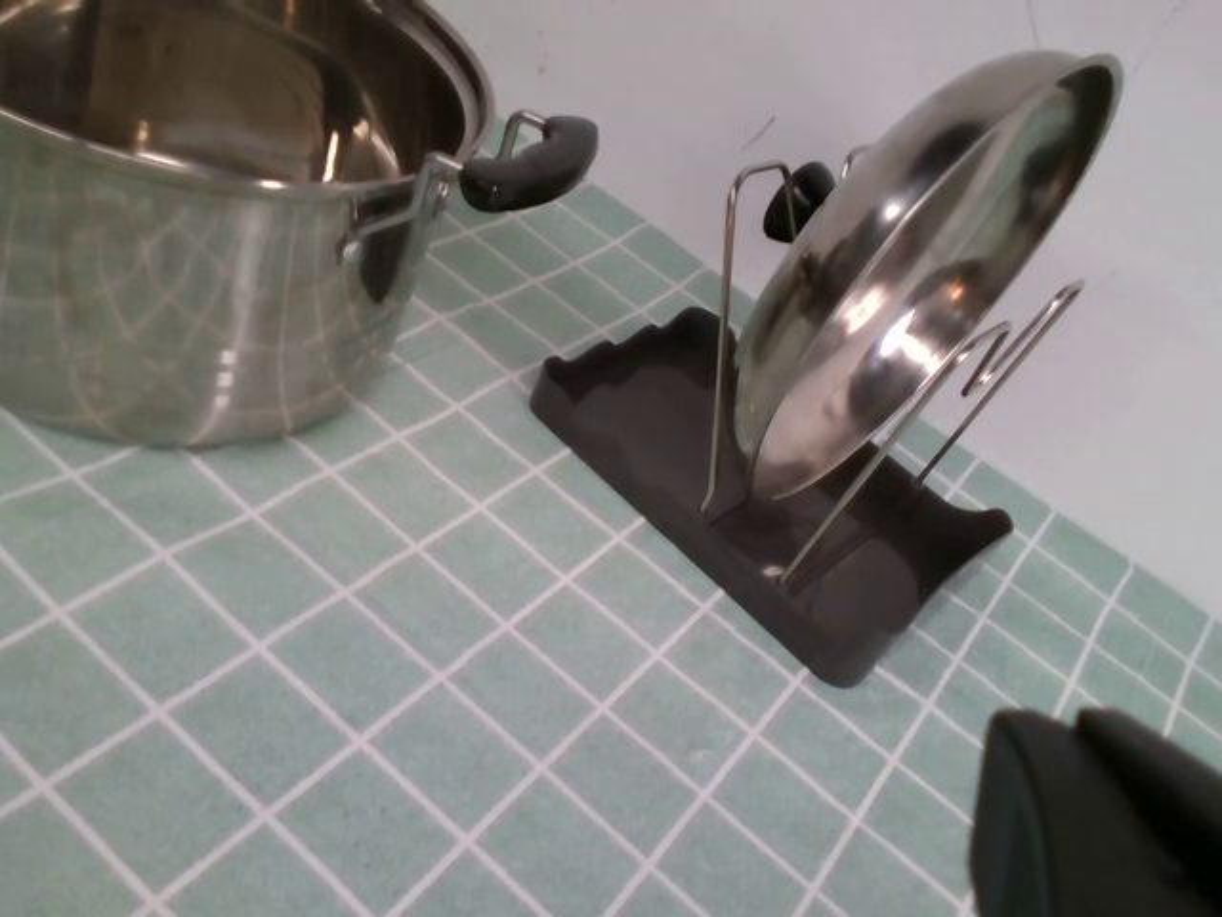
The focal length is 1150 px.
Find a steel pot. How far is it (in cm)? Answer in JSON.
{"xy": [277, 201], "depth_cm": 35.5}
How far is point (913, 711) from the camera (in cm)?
49.8
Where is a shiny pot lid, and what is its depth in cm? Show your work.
Location: (812, 342)
Endpoints: (748, 456), (1064, 53)
Span in the image = √((1064 − 748)² + (456 − 53)²) = 512 px
True span ≈ 17.8 cm
Distance from the camera = focal length × true span / span in the image = 1150 × 17.8 / 512 = 40.0 cm
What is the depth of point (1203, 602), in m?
0.630
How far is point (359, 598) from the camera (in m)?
0.425
